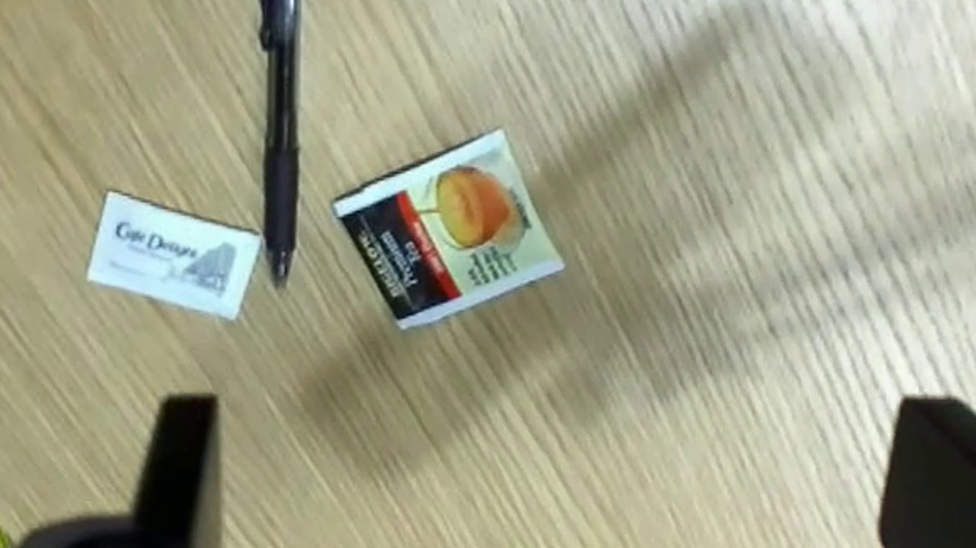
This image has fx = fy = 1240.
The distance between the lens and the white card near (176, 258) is 45.1cm.
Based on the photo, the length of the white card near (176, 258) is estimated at 5.8cm.
